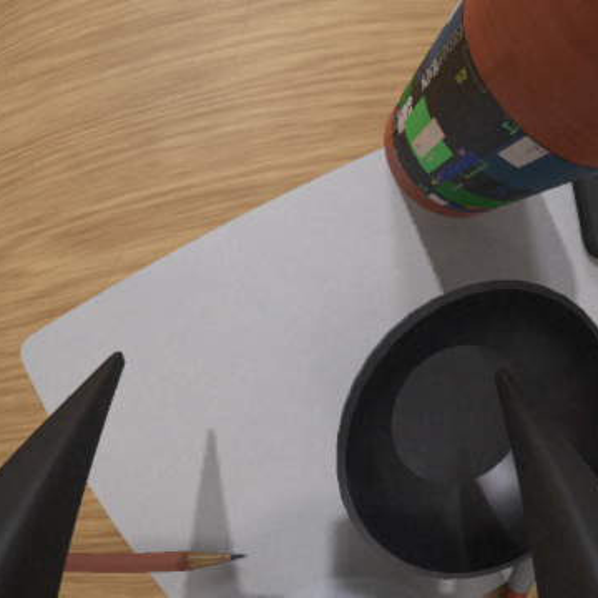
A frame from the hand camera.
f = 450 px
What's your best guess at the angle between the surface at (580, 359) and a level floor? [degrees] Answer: 66
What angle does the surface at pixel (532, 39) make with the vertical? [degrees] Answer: 29
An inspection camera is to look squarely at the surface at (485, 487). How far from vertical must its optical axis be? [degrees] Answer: 35
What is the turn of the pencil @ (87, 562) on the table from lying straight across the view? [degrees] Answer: 10
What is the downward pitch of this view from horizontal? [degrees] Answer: 88
